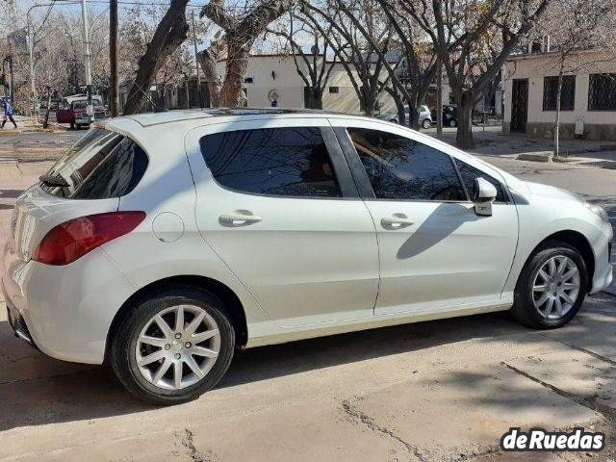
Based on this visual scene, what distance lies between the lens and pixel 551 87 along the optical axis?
28.6 meters

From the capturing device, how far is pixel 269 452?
3324 millimetres

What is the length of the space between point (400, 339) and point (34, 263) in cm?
268

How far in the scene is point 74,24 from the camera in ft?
224

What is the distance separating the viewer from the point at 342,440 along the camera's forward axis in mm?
3438

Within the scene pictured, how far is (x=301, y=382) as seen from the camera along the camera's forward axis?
417 centimetres

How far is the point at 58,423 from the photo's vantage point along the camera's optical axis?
144 inches

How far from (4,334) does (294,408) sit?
2.65 metres

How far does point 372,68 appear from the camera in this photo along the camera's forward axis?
48812 millimetres

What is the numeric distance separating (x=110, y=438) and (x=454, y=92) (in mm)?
20281

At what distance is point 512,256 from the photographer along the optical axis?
15.5 ft

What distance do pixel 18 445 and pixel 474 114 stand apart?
49737mm

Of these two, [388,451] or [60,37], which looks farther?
[60,37]

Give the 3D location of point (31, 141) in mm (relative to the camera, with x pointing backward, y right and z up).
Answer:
(-27516, -11795, 3795)

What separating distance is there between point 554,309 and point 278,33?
25.3 m

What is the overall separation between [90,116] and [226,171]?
2430 centimetres

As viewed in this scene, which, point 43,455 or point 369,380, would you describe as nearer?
point 43,455

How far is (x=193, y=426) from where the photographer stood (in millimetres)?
3602

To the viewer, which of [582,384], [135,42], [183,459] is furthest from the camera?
[135,42]

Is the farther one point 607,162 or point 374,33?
point 374,33

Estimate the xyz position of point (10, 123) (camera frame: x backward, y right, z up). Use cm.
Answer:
(-4347, -2006, 723)

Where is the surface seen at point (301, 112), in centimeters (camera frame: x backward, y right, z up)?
(-439, -4, 81)

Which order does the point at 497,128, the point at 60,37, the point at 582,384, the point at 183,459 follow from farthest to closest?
the point at 60,37
the point at 497,128
the point at 582,384
the point at 183,459
